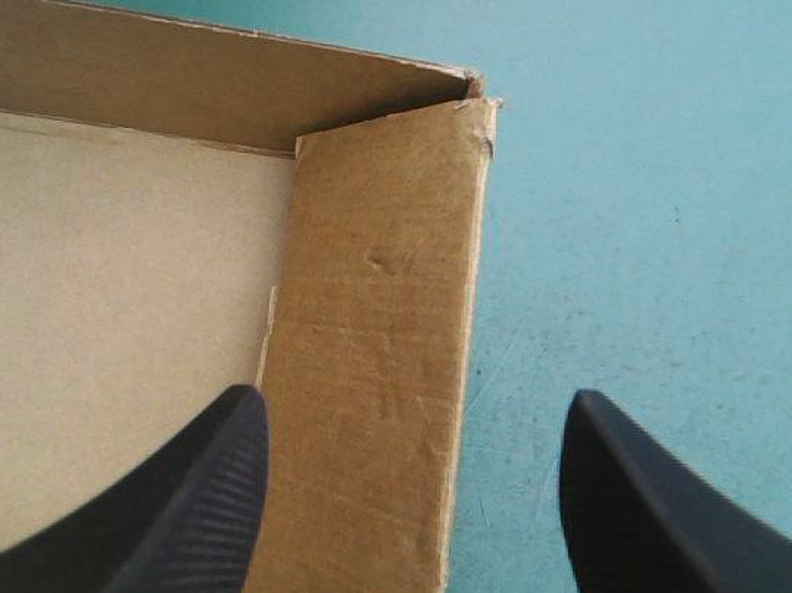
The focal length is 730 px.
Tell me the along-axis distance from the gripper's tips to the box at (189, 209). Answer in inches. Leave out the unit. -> 7.6
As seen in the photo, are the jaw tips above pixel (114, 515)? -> yes
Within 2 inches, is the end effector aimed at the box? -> no
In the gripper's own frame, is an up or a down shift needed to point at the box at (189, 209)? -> down
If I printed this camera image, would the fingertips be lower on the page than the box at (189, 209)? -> yes
